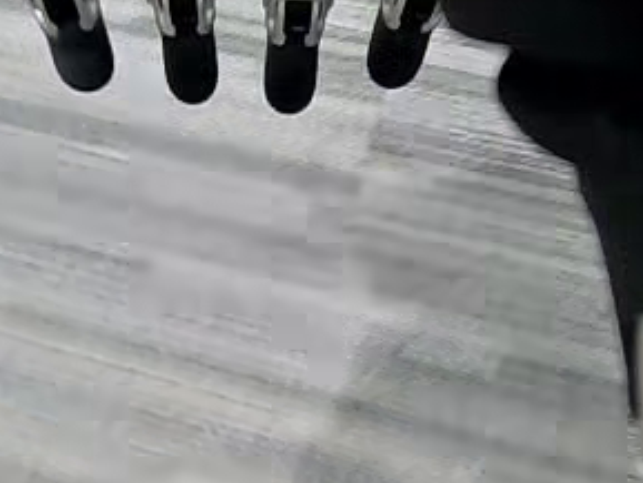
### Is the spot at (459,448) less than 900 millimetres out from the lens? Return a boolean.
True

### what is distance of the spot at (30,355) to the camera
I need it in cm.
Approx. 56.7 centimetres

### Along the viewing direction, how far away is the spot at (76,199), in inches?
Approx. 23.7 inches

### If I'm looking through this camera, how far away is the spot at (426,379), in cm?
Approx. 54.4 centimetres

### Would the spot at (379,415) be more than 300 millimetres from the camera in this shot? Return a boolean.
True

